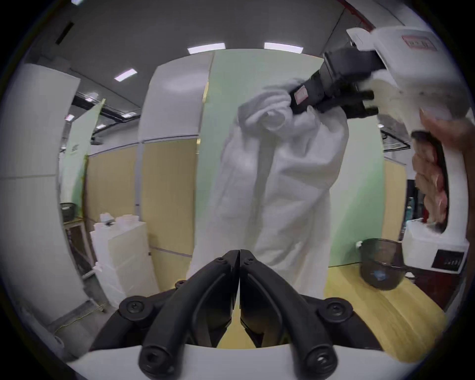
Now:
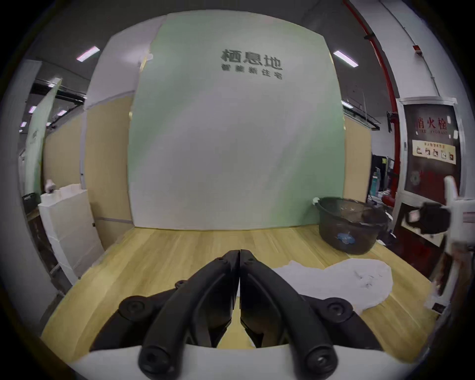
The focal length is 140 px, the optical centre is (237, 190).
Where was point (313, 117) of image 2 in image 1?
[360, 166]
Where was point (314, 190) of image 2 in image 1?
[358, 233]
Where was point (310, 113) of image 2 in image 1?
[358, 162]
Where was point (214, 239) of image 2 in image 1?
hidden
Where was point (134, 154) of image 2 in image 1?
[202, 198]
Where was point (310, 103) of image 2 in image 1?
[358, 152]
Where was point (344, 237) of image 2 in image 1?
[378, 274]
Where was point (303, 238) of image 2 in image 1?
[346, 276]
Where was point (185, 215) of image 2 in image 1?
hidden
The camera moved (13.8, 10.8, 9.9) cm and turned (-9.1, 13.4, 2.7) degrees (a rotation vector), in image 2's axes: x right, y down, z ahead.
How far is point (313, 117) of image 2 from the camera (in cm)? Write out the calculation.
Same point in image 1: (360, 166)
Lens distortion: too large to triangulate
Depth ≈ 58.6 cm
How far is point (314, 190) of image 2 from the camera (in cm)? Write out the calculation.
Same point in image 1: (358, 233)
Lens distortion: too large to triangulate
Depth ≈ 64.9 cm
